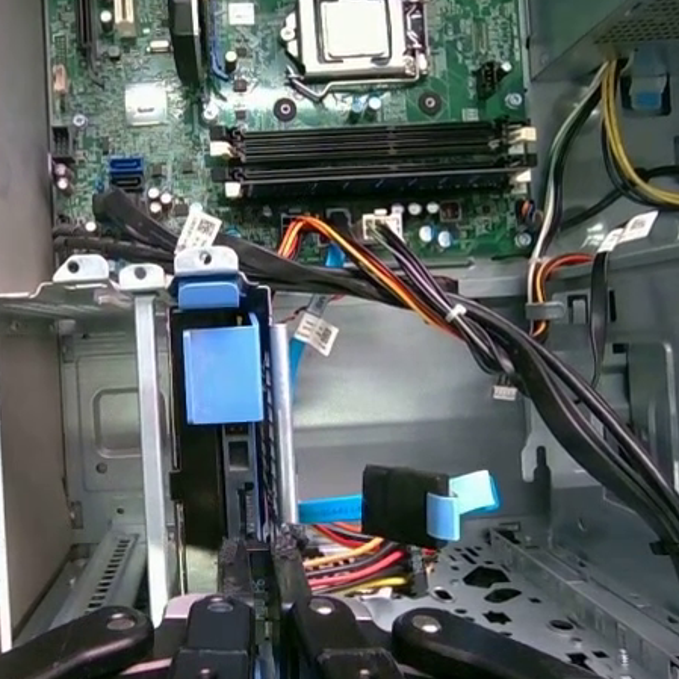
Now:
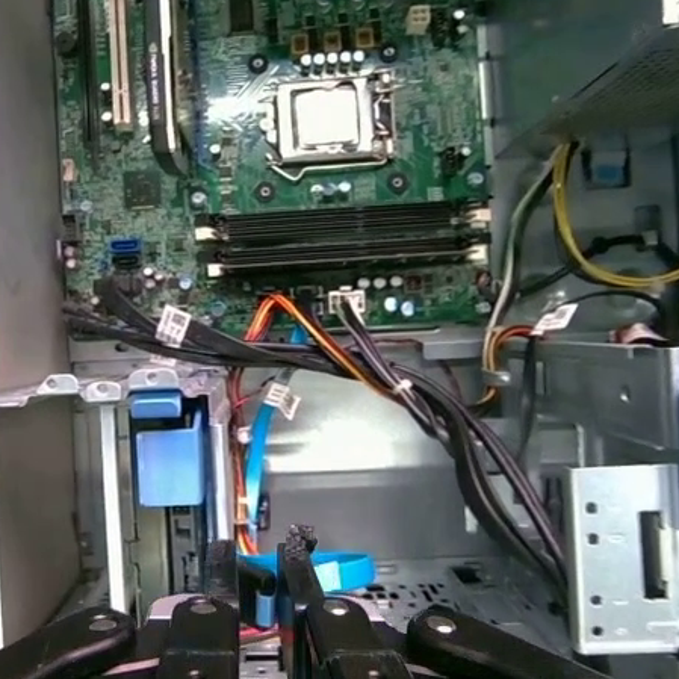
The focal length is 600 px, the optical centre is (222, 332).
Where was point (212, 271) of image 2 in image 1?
[230, 190]
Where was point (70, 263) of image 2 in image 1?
[61, 184]
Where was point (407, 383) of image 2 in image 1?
[461, 308]
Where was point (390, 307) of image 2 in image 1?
[426, 237]
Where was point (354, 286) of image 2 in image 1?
[388, 211]
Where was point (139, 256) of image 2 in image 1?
[142, 178]
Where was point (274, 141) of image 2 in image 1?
[295, 52]
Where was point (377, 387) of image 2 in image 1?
[428, 315]
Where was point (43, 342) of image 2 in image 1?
[31, 267]
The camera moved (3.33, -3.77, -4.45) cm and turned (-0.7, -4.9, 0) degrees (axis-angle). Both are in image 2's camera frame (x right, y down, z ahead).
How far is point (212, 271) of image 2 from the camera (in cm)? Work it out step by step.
Same point in image 1: (230, 190)
Lens distortion: small
Without the rotation = (230, 190) rotated by (0.7, 4.9, 0) degrees = (282, 182)
Disparity in y = 182 - 271 = -89 px
Pixels from centre = 182 - 332 = -150 px
Depth = (focal length * move down - pixels from centre * move ahead) / disparity = (600 * (-3.77) - (-150) * (-4.45)) / (-89) = (-2262 - 667.5) / (-89) = -2929.5 / (-89) = 32.9 cm
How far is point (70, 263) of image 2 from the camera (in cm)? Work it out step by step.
Same point in image 1: (61, 184)
Lens distortion: small
Without the rotation = (61, 184) rotated by (0.7, 4.9, 0) degrees = (114, 179)
Disparity in y = 179 - 263 = -84 px
Pixels from centre = 179 - 332 = -153 px
Depth = (focal length * move down - pixels from centre * move ahead) / disparity = (600 * (-3.77) - (-153) * (-4.45)) / (-84) = (-2262 - 680.85) / (-84) = -2942.85 / (-84) = 35.0 cm
